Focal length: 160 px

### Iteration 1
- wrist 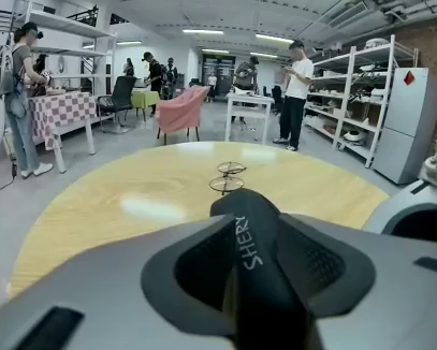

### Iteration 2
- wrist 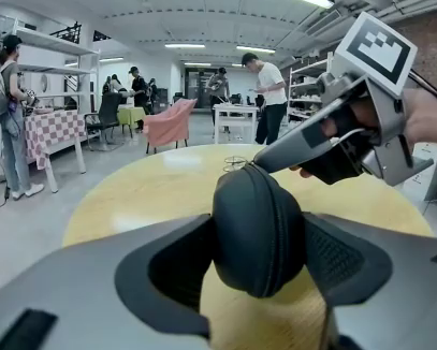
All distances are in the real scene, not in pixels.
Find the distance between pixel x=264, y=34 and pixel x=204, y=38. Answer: Close to 1.98 m.
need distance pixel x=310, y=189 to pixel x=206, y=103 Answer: Estimated: 5.79 m.
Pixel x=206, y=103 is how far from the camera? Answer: The camera is 5.46 m from pixel x=206, y=103.
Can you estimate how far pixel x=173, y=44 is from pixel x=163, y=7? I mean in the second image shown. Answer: Close to 1.49 m.
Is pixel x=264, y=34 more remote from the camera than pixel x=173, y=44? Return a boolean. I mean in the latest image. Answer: false
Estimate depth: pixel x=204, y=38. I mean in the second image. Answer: Estimated at 4.11 m.
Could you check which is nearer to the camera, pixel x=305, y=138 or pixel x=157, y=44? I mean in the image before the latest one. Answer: Looks like pixel x=305, y=138.
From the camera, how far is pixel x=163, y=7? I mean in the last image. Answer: About 2.40 m.
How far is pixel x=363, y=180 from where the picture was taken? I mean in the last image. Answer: Maybe 0.28 m.
